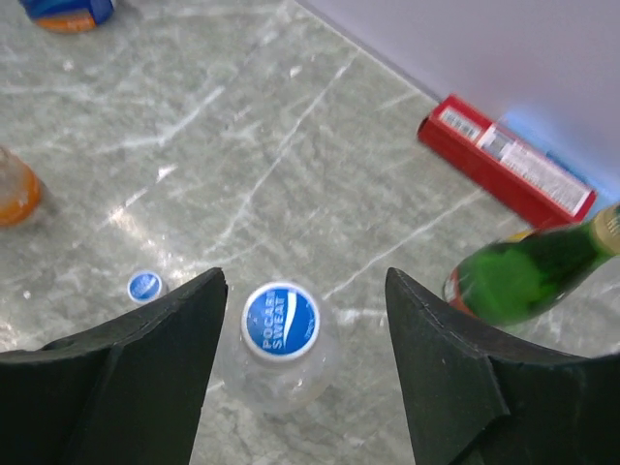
State the distance between the gripper fingertips and the small blue cap at column 145, row 285. Measure in inches. No need to be exact. Return JSON.
Answer:
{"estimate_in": 9}
What's the fingertip-to-target distance if the target is the orange bottle at column 20, row 188 in inches? No need to be exact. Return JSON.
Answer:
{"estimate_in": 12}
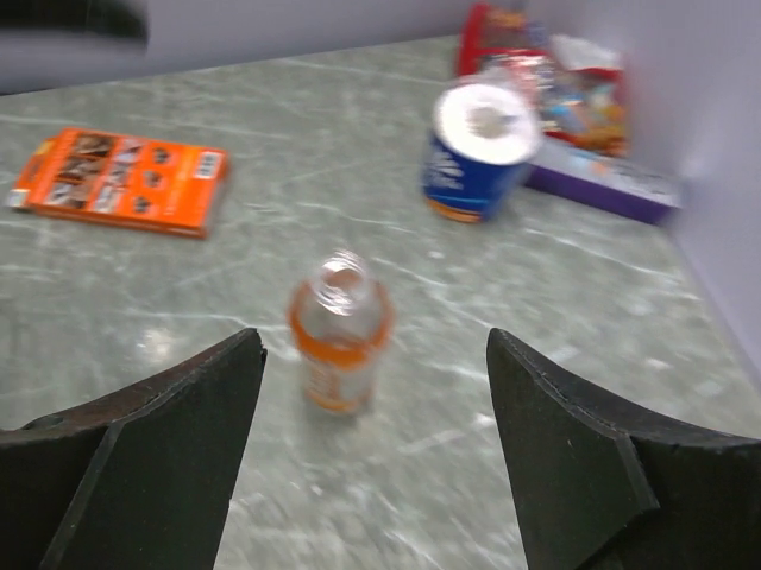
State the distance between the gripper fingertips and the bottle at column 341, row 314. Measure in inches. No need to be exact. Return JSON.
Answer:
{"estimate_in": 4}
